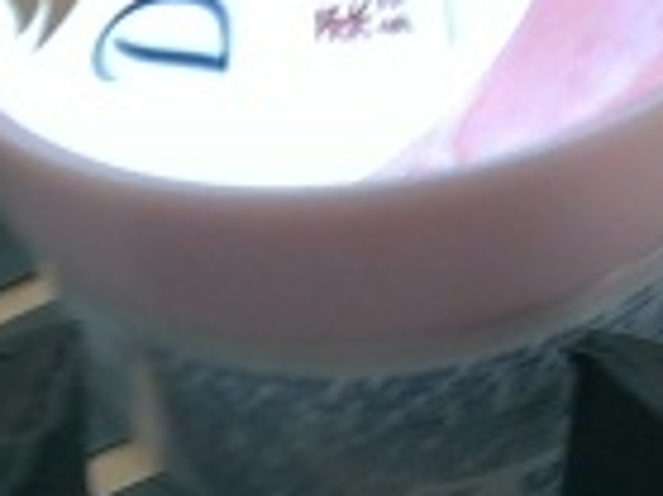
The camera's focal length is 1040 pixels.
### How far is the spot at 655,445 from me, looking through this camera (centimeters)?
roughly 8.3 cm

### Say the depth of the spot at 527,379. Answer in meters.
roughly 0.105 m

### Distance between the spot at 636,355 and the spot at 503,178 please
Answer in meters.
roughly 0.019 m

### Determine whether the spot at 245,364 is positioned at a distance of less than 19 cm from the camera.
yes

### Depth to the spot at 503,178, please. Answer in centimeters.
roughly 8.9 cm

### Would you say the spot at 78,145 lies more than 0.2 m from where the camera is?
no

